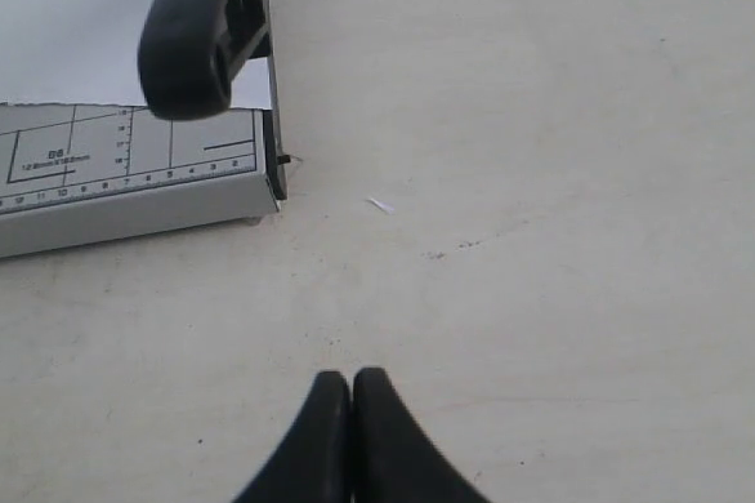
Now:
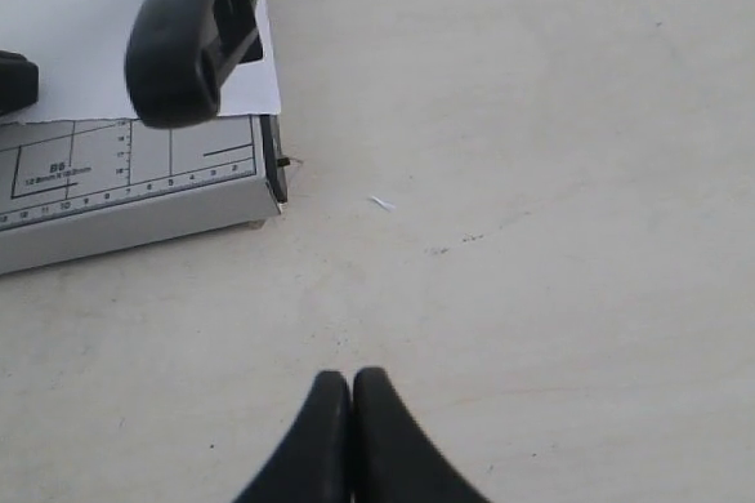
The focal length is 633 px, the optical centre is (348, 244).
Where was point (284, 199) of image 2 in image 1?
[283, 196]
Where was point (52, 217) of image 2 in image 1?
[48, 204]
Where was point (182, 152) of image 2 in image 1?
[182, 145]
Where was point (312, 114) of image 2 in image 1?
[314, 112]
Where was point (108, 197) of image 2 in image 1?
[106, 187]
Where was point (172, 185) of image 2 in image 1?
[171, 177]
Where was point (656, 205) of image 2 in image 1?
[652, 220]
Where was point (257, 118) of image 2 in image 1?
[259, 113]
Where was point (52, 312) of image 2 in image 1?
[43, 300]
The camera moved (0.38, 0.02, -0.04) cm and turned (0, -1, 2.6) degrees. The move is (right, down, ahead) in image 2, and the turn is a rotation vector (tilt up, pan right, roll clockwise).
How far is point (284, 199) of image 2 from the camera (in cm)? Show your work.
In image 1: (283, 196)
Lens distortion: small
Corrected for the turn = (283, 196) rotated by (0, 1, -2.6) degrees = (292, 199)
Shift in x = 292 - 284 = 8 px, too small to triangulate
Depth ≈ 30.9 cm
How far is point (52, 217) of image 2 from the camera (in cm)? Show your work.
In image 1: (48, 204)
Lens distortion: small
Corrected for the turn = (48, 204) rotated by (0, 1, -2.6) degrees = (60, 218)
Shift in x = 60 - 52 = 8 px, too small to triangulate
Depth ≈ 29.4 cm
